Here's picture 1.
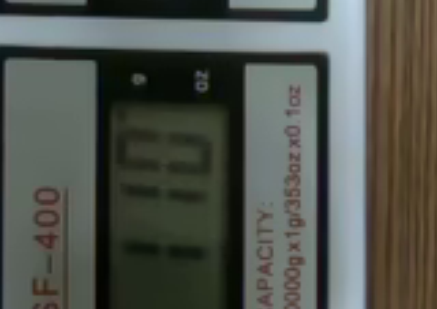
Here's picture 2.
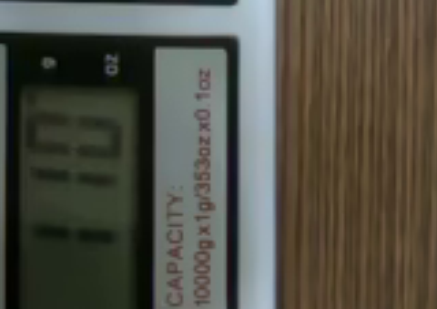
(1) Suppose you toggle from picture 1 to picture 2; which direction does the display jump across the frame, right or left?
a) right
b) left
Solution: b)
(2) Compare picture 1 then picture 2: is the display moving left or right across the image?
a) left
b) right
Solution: a)
